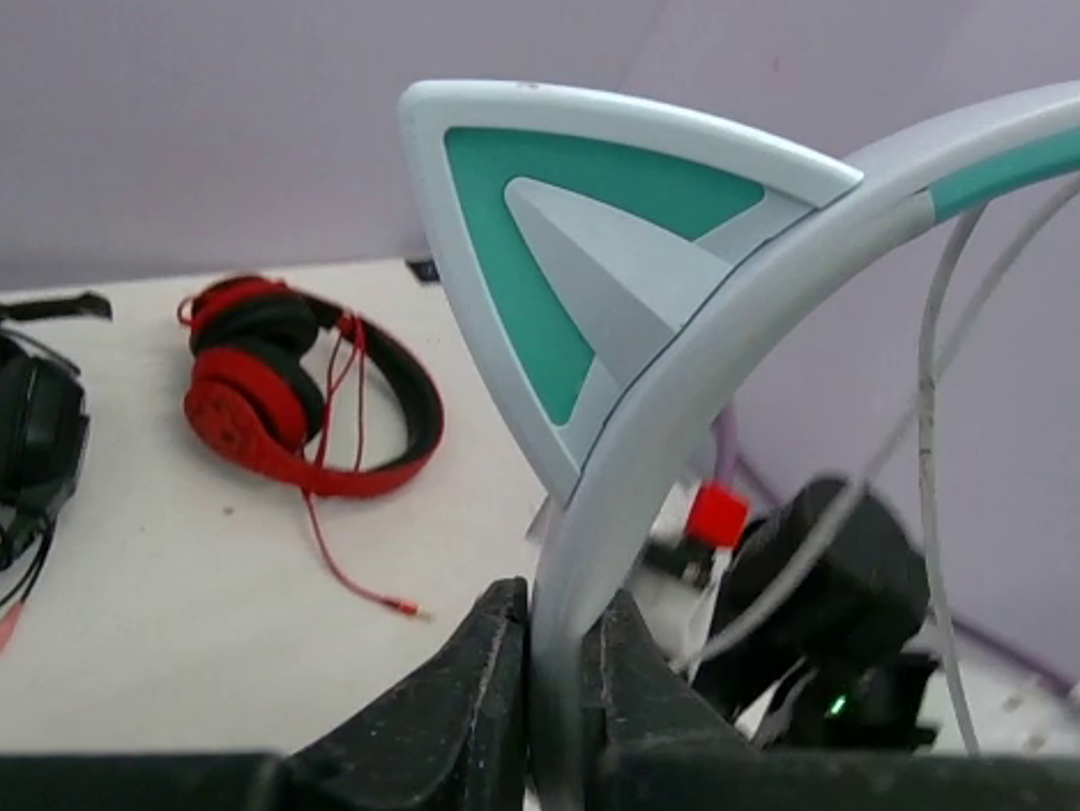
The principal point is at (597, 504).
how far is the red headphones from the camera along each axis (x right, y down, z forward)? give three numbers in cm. -22.2, -6.4, 58.3
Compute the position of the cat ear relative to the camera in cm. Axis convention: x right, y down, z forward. -0.1, -3.4, 10.7
